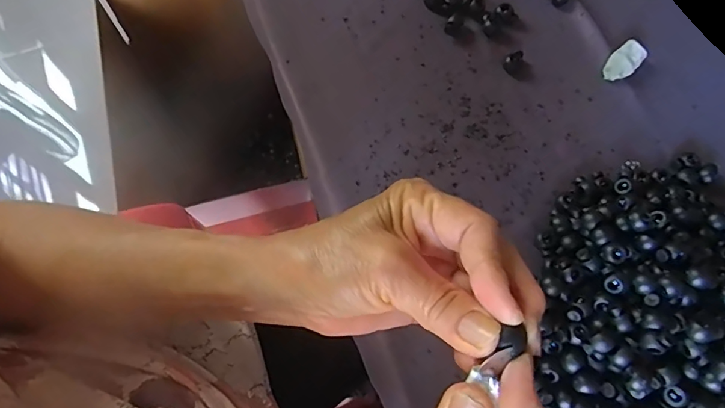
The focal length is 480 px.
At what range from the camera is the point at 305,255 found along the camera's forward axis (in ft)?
0.683

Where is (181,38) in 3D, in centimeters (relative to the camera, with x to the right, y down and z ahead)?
(-31.1, -28.4, 83.0)

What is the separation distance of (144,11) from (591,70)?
2.228 ft

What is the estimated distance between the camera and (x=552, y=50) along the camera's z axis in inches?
16.21

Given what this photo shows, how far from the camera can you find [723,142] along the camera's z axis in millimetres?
392

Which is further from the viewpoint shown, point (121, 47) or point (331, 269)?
point (121, 47)

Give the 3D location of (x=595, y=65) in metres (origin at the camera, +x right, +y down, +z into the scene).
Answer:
(0.197, -0.117, 0.410)

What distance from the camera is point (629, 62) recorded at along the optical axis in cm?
40.2

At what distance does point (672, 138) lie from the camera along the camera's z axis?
1.287ft

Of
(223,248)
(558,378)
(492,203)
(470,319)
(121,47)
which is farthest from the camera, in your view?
(121,47)

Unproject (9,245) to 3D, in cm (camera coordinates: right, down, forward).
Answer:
(-18.9, 2.2, 26.0)

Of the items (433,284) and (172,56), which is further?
(172,56)

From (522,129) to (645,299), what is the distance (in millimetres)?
153

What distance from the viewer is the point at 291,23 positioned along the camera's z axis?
0.417m

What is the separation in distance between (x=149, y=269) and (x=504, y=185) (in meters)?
0.256

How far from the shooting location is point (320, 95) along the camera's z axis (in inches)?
15.43

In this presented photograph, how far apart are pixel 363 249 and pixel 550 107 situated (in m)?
0.271

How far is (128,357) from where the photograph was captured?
29.2 cm

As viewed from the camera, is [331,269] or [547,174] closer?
[331,269]

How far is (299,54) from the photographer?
40.5cm

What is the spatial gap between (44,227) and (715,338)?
0.395 meters

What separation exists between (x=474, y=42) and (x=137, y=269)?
315 millimetres

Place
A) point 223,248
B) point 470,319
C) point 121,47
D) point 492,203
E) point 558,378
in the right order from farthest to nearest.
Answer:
point 121,47, point 492,203, point 558,378, point 223,248, point 470,319
